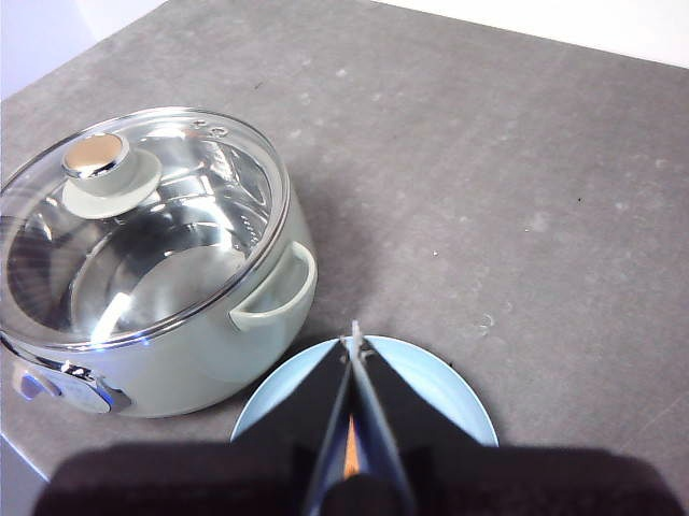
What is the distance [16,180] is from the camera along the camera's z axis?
0.385 metres

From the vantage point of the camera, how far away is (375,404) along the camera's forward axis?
0.092 metres

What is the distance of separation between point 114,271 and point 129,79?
0.419 meters

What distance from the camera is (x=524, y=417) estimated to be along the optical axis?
0.382 metres

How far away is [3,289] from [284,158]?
1.100ft

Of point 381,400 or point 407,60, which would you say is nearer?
point 381,400

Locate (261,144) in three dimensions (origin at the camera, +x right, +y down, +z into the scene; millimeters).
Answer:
(-75, -91, 396)

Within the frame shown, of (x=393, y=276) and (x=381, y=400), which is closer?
(x=381, y=400)

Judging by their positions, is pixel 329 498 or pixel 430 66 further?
pixel 430 66

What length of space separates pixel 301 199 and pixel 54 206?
0.785 ft

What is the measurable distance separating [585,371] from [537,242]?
13.7 cm

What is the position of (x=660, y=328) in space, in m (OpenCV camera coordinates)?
(0.261, 0.061, 0.415)

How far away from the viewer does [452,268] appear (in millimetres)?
474

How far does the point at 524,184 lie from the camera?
531 millimetres

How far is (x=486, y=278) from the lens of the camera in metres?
0.463

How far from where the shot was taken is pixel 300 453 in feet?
0.205

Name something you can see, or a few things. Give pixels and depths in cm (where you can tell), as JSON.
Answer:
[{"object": "plate", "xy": [441, 392], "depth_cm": 39.1}, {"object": "steamer", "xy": [206, 356], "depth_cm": 33.4}, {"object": "potato", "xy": [352, 449]}]

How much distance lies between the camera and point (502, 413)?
0.386 m
